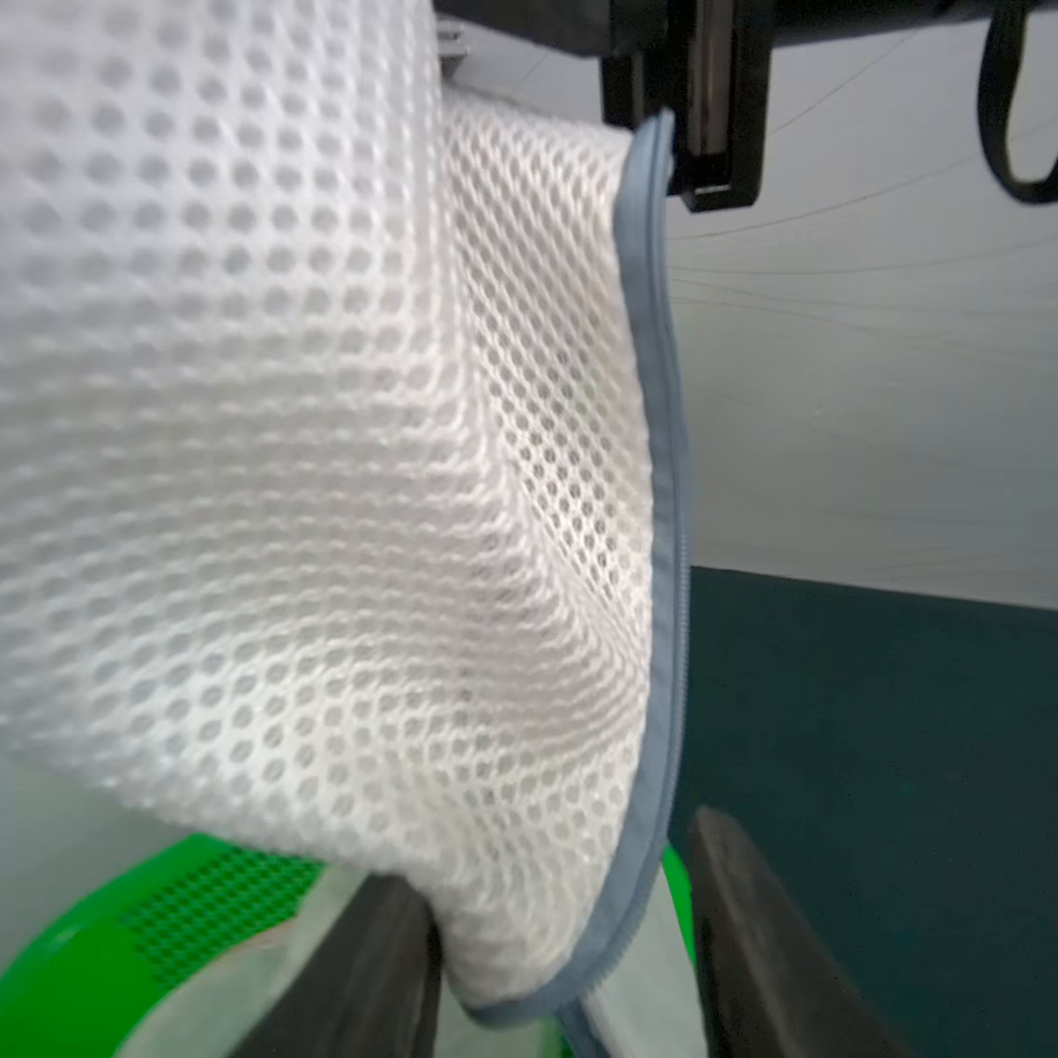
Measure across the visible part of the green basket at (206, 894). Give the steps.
Real size ≈ 8.0 cm
Edges: (86, 898), (163, 997)
Size in the image = √((163 - 86)² + (997 - 898)²) = 125 px
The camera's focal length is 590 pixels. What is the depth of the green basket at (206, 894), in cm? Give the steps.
Distance from the camera = focal length × real size / size in the image = 590 × 8.0 / 125 = 37.8 cm
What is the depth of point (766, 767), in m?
0.438
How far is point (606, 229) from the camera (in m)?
0.086
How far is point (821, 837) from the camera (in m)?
0.383
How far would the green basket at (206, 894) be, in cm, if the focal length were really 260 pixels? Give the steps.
Distance from the camera = focal length × real size / size in the image = 260 × 8.0 / 125 = 16.6 cm
